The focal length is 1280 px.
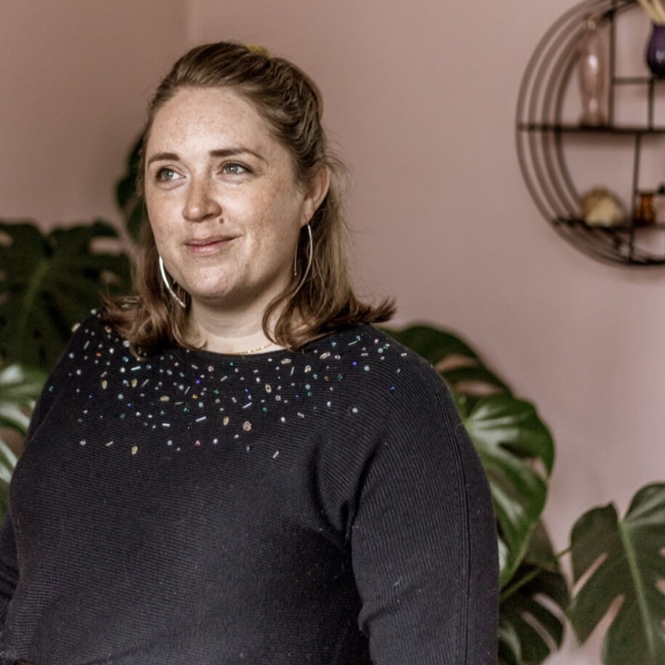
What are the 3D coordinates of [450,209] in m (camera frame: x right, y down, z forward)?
(0.25, -0.27, 2.78)

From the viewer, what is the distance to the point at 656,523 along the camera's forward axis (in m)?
2.28

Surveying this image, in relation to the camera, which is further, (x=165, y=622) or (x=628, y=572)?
(x=628, y=572)

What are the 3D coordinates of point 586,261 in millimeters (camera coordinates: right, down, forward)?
(503, -142, 2565)

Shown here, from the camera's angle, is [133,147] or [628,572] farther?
[133,147]

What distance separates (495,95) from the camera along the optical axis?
8.77 feet

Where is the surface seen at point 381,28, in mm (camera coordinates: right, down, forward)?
(110, -681, 2859)

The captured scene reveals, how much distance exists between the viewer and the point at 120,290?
278cm

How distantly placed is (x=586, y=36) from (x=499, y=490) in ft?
2.91

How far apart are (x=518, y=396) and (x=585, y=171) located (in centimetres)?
49

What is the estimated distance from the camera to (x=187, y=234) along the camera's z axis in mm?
1404

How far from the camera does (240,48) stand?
146 centimetres

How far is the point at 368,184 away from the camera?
2924 mm

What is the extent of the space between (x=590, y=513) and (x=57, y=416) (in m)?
1.11

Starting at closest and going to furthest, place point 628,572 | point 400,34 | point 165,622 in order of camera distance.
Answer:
point 165,622
point 628,572
point 400,34

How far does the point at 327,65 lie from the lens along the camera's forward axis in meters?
2.98

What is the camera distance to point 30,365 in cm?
255

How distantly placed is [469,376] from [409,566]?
1.36 meters

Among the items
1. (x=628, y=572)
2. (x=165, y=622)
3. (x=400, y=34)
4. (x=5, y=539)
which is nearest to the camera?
(x=165, y=622)

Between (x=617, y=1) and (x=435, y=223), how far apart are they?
62cm

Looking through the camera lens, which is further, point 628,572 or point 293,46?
point 293,46

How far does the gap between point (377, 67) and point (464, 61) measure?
9.5 inches

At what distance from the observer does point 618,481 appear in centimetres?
256
